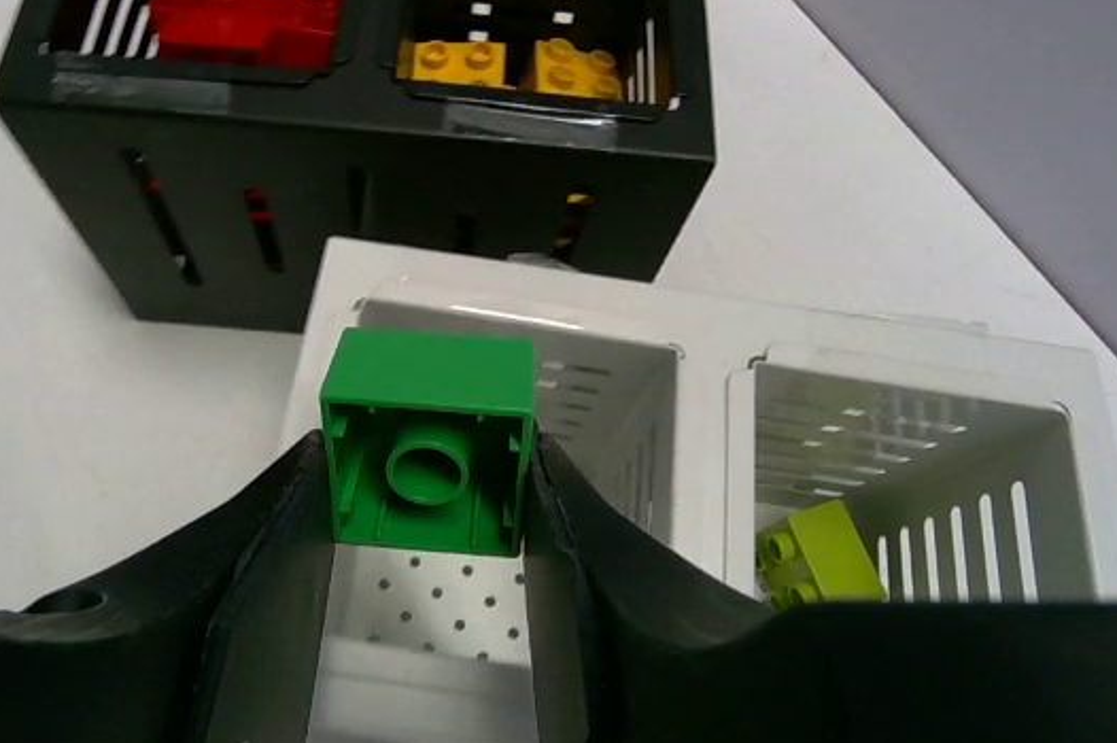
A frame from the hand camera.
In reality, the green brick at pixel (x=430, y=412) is 1.2 inches wide.
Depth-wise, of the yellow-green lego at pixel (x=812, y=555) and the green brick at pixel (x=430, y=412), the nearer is the green brick.
